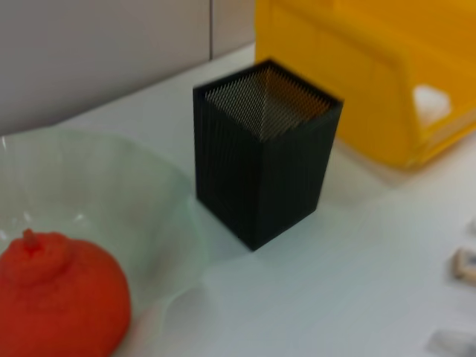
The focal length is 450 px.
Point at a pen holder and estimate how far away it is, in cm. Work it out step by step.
Location: (265, 123)
Edge pixels: (233, 231), (276, 64)
Apparent size = √((276 − 233)² + (231 − 64)²) = 172 px
True size ≈ 13.0 cm
Distance = focal length × true size ÷ apparent size = 450 × 13.0 ÷ 172 = 34.0 cm
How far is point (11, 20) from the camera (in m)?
0.364
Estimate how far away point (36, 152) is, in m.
0.341
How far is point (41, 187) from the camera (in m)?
0.348
